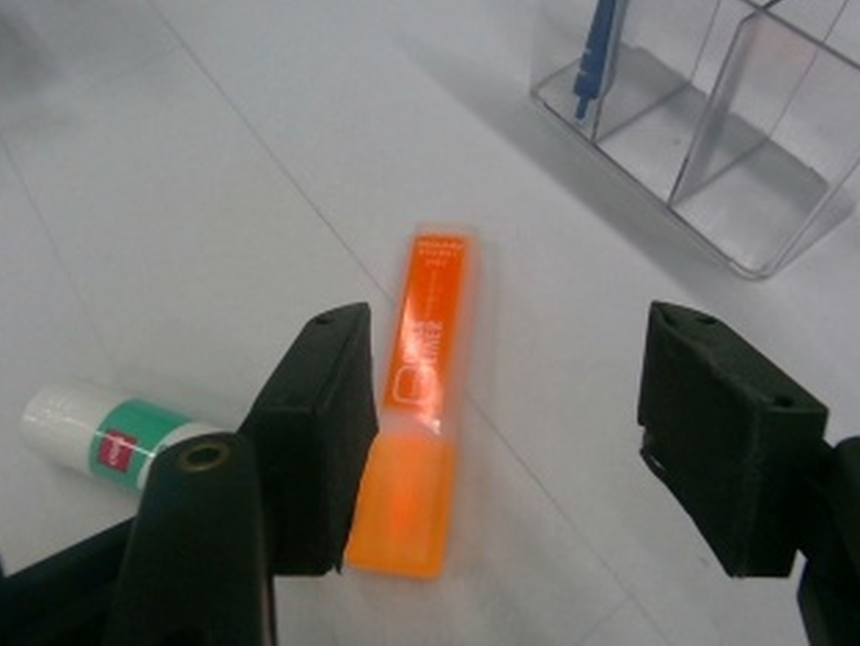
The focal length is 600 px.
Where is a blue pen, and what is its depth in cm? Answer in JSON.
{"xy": [594, 70], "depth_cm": 21.4}
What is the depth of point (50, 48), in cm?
29.2
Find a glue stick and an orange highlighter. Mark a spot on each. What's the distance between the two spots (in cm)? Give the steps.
Glue stick: pixel (94, 430), depth ≈ 17.0 cm
Orange highlighter: pixel (397, 542), depth ≈ 15.8 cm
Gap in the image plane ≈ 9.2 cm
Depth gap = 17.0 − 15.8 = 1.2 cm
Total distance = √(gap in the image plane² + depth gap²) = √(9.2² + 1.2²) = 9.3 cm
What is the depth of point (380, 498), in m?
0.16
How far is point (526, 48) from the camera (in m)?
0.27
